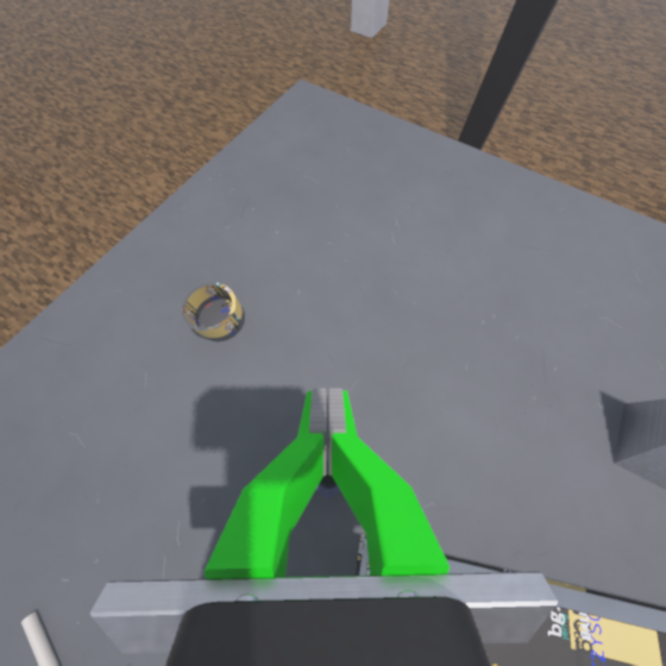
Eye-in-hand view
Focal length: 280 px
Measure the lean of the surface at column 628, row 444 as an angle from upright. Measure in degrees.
Approximately 0 deg
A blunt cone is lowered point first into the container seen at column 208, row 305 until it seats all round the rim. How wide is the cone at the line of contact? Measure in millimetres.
Approximately 28 mm
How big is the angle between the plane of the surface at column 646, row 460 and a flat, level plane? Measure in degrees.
Approximately 65 deg
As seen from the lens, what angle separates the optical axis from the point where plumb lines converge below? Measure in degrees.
Approximately 21 deg
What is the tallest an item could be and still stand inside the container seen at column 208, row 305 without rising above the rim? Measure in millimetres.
Approximately 17 mm
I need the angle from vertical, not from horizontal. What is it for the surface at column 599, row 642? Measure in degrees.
Approximately 90 deg
